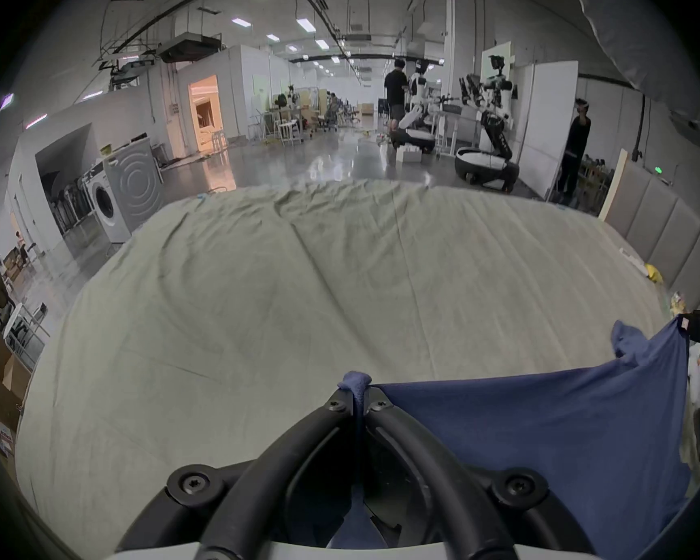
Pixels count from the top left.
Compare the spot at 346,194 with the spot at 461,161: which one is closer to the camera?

The spot at 346,194.

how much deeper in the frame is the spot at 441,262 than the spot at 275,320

8.3 centimetres.

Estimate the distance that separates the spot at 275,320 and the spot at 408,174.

256.1 centimetres.

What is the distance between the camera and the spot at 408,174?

239.3 centimetres.

